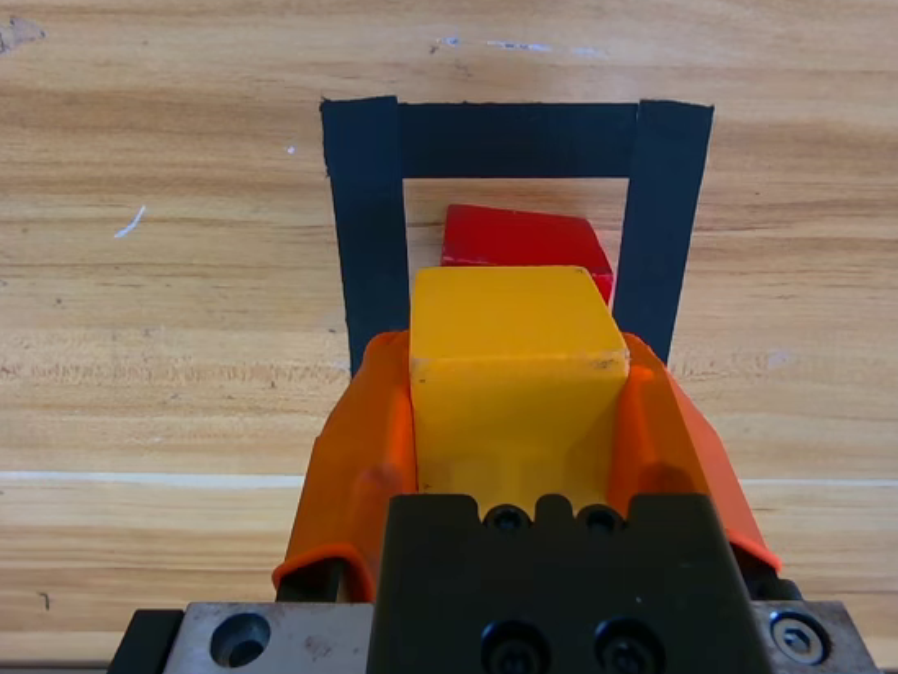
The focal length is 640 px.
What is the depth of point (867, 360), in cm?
20.4
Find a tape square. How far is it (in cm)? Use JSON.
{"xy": [514, 143], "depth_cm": 17.1}
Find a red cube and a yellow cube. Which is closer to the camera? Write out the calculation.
Red cube: at (525, 249), depth ≈ 16.3 cm
Yellow cube: at (514, 380), depth ≈ 11.8 cm
Comparison: 11.8 < 16.3
Closer to the camera: yellow cube
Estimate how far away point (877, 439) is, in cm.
22.0
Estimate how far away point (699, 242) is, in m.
0.185
